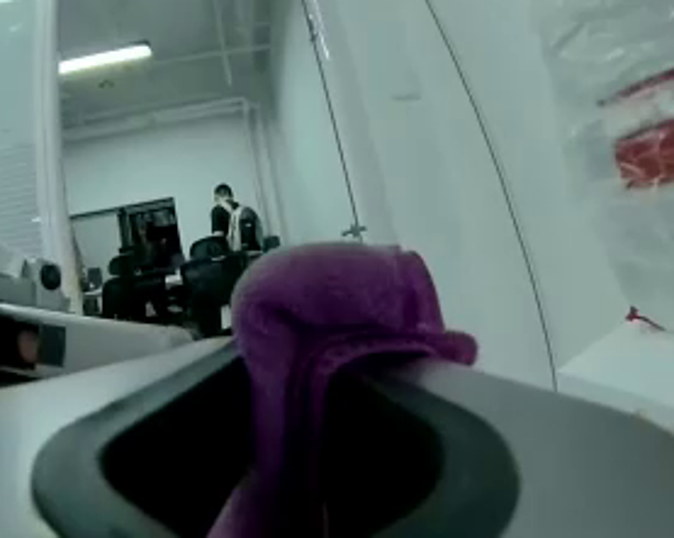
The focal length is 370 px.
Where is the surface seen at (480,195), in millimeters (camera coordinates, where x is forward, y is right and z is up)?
(920, 372, 172)

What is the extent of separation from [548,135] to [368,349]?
73.6 cm

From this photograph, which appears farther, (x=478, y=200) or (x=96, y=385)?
(x=478, y=200)

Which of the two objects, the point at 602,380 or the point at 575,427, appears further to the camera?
the point at 602,380

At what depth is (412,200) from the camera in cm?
103.0

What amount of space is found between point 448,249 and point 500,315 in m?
0.225

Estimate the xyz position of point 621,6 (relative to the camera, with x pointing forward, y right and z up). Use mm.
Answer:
(238, 273, 212)

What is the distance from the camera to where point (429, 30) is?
85.3 cm

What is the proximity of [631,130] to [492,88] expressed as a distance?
53.2 cm

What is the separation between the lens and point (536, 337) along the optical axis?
34.15 inches

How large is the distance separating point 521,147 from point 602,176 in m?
0.427

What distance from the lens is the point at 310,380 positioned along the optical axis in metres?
0.101

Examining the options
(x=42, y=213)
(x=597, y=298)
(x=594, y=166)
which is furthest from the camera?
(x=42, y=213)

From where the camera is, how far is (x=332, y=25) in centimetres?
92.8

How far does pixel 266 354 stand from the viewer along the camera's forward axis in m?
0.100

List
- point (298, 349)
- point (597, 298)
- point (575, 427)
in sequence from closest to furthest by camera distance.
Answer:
point (575, 427), point (298, 349), point (597, 298)

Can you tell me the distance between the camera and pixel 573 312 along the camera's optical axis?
73.5 cm

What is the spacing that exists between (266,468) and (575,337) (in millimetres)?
818

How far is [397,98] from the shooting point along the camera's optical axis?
982 mm

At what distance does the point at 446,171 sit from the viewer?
3.381 ft

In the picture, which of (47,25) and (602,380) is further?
(47,25)

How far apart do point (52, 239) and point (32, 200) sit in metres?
0.128

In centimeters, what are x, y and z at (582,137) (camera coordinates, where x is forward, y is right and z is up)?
(35.4, 27.5, 12.5)
